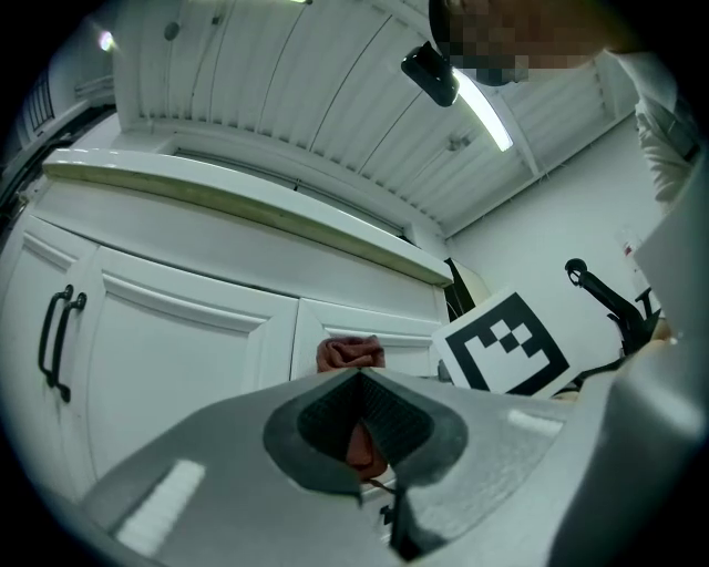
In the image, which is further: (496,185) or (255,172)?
(496,185)

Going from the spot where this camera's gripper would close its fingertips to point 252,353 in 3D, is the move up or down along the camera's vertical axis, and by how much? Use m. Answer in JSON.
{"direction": "down", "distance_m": 0.022}

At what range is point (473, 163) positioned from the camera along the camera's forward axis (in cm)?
164.8

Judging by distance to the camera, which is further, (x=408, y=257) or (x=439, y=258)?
(x=439, y=258)

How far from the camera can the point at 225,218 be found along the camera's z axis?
0.615 ft

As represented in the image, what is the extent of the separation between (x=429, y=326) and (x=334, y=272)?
8.32 inches

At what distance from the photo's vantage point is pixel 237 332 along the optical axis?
6.21 inches

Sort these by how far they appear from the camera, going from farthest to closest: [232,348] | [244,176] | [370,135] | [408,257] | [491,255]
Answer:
1. [491,255]
2. [370,135]
3. [408,257]
4. [244,176]
5. [232,348]

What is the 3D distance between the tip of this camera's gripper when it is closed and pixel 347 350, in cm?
5.5

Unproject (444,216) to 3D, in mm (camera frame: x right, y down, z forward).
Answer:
(1540, -1165, 2551)

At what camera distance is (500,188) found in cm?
187.2

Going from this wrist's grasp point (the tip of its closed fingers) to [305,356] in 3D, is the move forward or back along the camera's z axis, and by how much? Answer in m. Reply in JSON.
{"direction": "forward", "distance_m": 0.070}

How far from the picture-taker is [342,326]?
0.707ft

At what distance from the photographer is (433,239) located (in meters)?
2.554

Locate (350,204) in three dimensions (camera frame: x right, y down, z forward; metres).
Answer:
(-0.061, -1.111, 2.184)

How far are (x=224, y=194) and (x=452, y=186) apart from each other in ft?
9.098

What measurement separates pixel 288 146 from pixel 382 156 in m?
1.194

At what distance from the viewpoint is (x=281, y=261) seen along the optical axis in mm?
212

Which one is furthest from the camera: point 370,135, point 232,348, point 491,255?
point 491,255

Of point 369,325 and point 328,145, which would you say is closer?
point 369,325

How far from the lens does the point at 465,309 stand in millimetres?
1586

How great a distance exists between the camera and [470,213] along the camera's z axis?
2.347m

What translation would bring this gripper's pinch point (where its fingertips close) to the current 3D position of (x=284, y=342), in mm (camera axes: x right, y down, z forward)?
(-88, 13, 66)

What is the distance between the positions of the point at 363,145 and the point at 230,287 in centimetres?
228.5

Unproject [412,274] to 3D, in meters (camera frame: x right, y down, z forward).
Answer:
(0.122, -0.021, 0.342)

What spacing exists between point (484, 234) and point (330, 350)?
9.992 feet

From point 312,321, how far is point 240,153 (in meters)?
2.478
